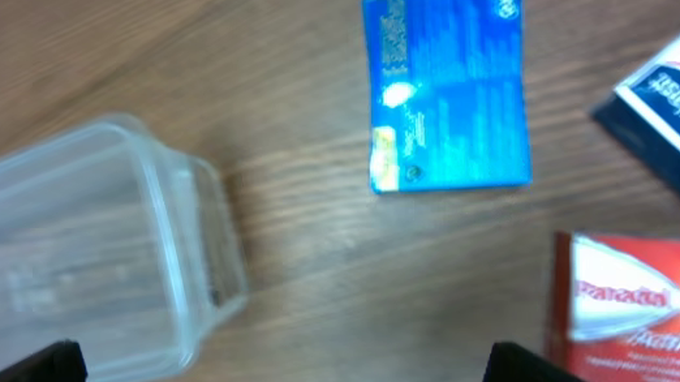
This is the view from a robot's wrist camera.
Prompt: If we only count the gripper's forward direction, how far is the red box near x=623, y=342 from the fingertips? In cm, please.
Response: 9

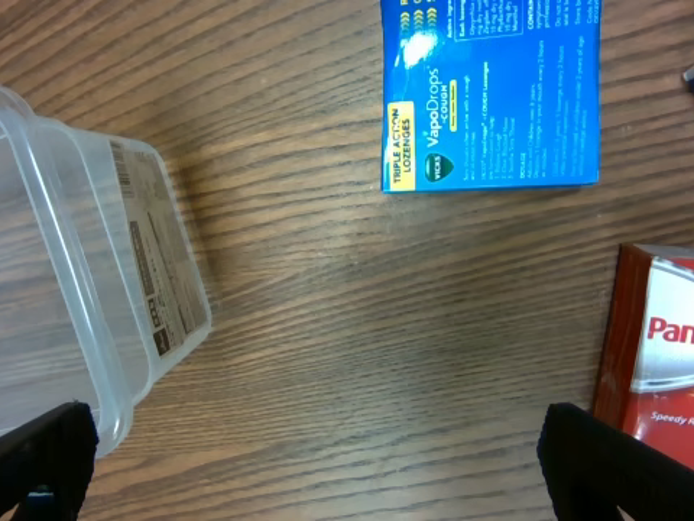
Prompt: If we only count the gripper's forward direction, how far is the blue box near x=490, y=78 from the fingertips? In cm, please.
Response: 11

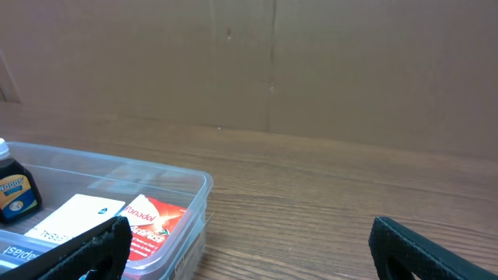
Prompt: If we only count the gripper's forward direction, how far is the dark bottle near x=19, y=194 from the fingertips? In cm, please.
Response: 20

